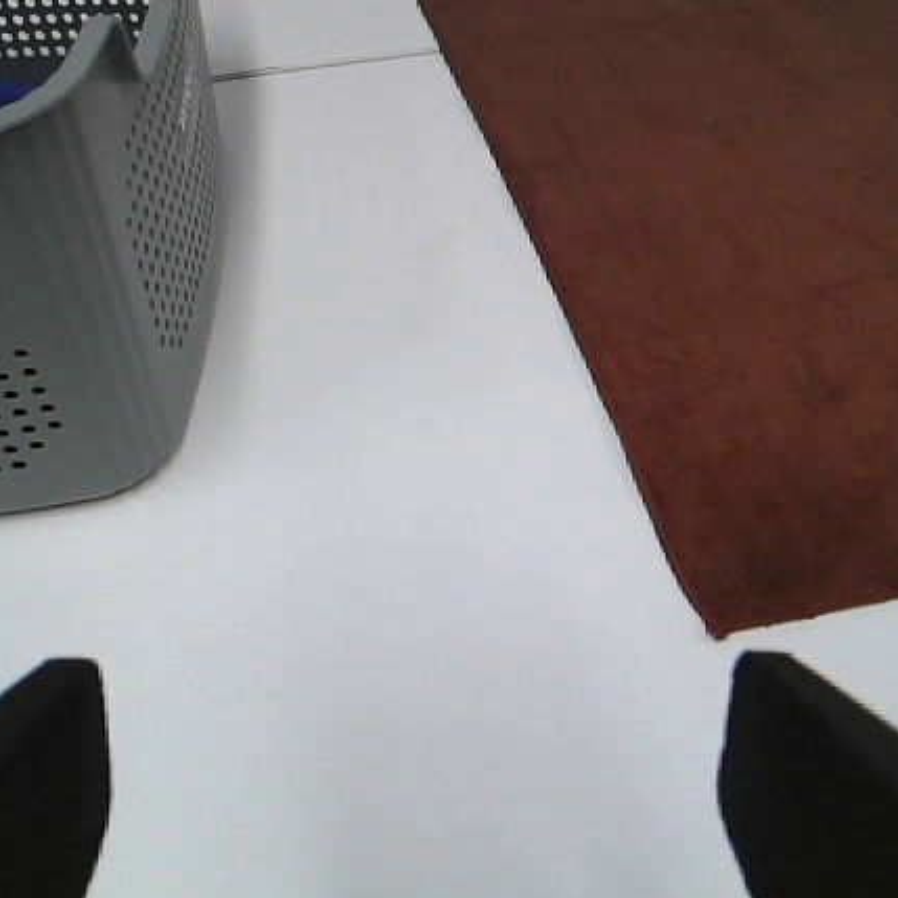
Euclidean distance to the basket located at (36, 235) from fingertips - 27.6 cm
